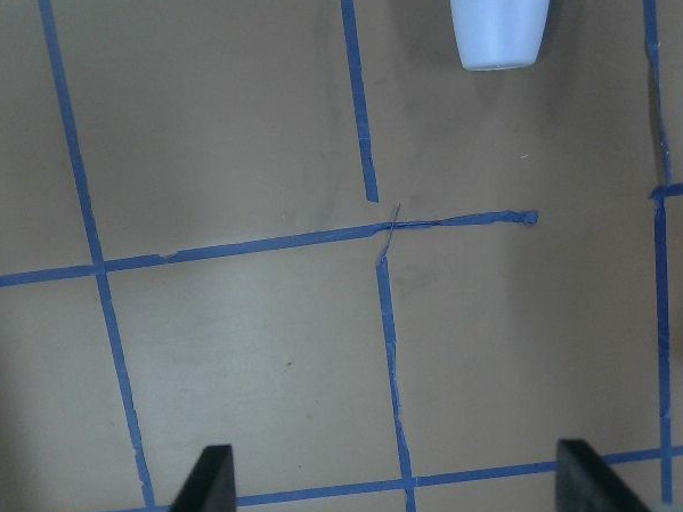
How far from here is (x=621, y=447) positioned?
0.472 metres

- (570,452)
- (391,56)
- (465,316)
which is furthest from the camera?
(465,316)

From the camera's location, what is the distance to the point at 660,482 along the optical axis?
1.564 ft

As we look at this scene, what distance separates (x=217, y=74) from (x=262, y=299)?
0.190m

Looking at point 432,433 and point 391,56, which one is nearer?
point 391,56

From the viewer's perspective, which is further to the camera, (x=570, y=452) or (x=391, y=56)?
(x=391, y=56)

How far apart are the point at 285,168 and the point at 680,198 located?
329 millimetres

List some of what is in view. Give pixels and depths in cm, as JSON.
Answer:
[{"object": "cup", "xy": [501, 24], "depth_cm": 35.9}]

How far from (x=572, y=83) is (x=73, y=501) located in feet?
1.907

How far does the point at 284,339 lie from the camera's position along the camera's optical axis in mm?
468

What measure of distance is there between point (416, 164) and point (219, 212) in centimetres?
17.1

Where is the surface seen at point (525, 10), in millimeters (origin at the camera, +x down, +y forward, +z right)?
(-165, 356, 124)

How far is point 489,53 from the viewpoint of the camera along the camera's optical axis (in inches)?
14.49

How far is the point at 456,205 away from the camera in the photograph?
0.443 m

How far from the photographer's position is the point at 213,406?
480mm

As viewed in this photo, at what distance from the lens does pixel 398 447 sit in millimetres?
480

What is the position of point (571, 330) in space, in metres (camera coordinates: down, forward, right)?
(0.065, 0.456, 0.200)

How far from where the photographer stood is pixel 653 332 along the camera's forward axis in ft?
1.489
